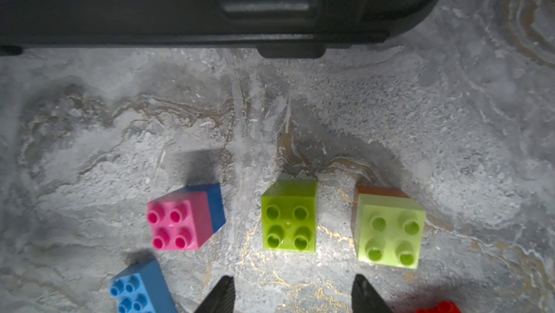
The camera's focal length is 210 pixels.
Query: how do i move the hand so it points straight at the lime brick at pixel column 289, row 199, left/right and up/down
Measure in cm. Number only. Count right and up as positive.
Result: [-0.4, 1.8]
Query: With depth held fixed, what translation aligns the gripper with the small blue brick at pixel column 140, row 290 (cm)? Number only. Count right and up as positive.
Result: [-12.9, -7.6]
Query: Work out how much the end effector should move sideways and vertically to point at the pink brick at pixel column 178, row 213. Measure in cm. Number only. Count right and up as positive.
Result: [-7.4, 0.3]
Query: What forward distance along the tool axis separates the fingertips from the pink brick at pixel column 178, row 213 (cm)? Number only.
Result: 4.4
Query: how far ahead along the gripper direction is the small blue brick at pixel column 140, row 290
Measure in cm. Number only.
Result: 5.1
